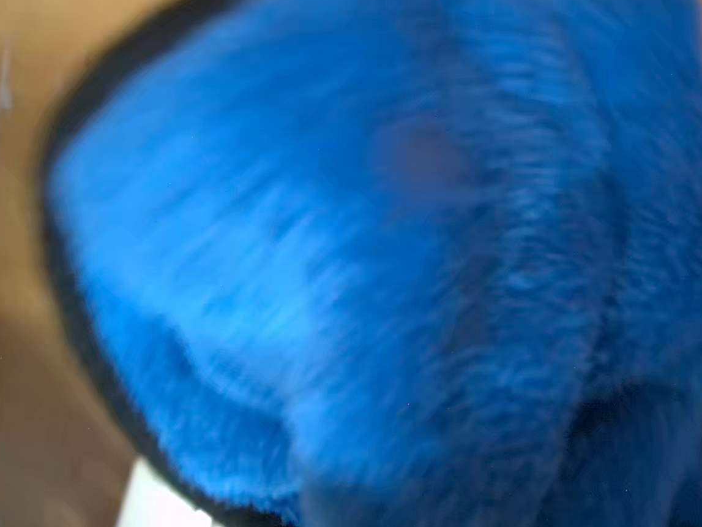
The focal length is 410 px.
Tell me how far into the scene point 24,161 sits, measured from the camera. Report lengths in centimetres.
It's about 14.9 cm away.
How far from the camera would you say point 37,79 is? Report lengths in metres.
Point 37,79 sits about 0.148 m away.
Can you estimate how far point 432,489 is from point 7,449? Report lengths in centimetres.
That's roughly 15.6 cm.
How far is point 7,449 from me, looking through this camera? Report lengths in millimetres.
Roughly 150 mm from the viewpoint.
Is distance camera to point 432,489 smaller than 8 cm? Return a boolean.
True
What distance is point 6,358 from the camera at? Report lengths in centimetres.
Roughly 15.0 cm from the viewpoint.
